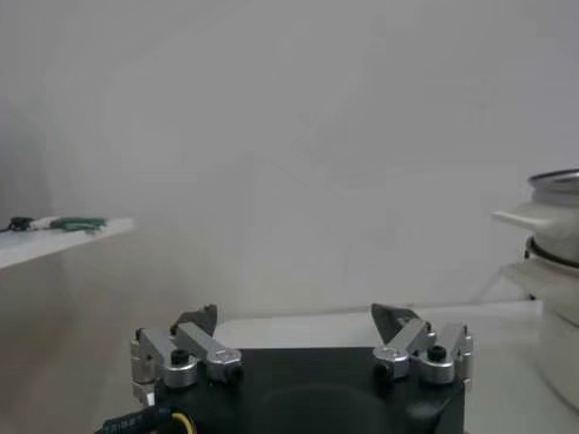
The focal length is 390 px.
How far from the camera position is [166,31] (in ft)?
2.21

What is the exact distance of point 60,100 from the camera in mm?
709

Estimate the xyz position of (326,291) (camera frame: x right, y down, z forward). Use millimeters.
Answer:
(64, 133, 693)

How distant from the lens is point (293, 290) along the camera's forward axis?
2.295ft

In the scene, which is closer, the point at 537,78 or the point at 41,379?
the point at 537,78

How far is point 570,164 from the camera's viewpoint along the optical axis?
628 mm

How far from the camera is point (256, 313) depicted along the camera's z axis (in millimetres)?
711

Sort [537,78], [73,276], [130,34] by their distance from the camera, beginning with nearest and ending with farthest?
[537,78], [130,34], [73,276]

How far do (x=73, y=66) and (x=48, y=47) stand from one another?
60mm

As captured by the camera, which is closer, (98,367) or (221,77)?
(221,77)

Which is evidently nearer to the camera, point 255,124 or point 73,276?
point 255,124

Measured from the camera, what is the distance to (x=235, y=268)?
0.71 m

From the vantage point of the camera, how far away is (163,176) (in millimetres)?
702

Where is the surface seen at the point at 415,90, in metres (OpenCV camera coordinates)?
(0.204, -0.205, 0.642)

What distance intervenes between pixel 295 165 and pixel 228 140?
126mm

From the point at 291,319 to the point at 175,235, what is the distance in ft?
0.86

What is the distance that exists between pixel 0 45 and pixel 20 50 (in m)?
0.04

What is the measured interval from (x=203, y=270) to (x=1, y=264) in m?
0.38

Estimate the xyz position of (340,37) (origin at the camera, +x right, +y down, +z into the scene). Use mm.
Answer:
(83, -294, 645)

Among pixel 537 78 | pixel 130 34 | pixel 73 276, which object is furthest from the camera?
pixel 73 276

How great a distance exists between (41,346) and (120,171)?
1.317ft

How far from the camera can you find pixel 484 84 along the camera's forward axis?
2.067ft

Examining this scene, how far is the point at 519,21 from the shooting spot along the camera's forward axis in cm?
61.6
